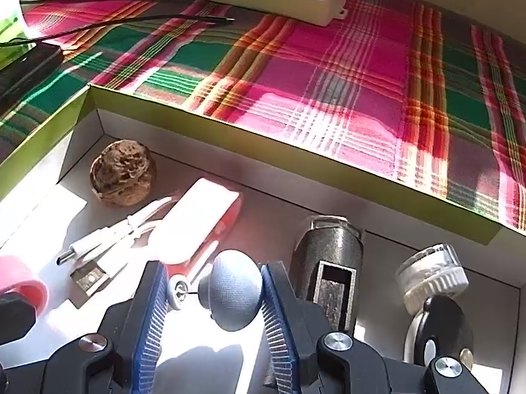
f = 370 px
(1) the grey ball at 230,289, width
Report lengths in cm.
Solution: 2.1 centimetres.
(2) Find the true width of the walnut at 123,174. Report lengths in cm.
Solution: 2.9 centimetres.
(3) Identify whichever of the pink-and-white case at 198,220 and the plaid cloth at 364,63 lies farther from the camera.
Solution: The plaid cloth.
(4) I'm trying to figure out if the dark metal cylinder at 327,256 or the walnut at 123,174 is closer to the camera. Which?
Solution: The dark metal cylinder.
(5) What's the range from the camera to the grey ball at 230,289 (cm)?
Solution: 10.5 centimetres.
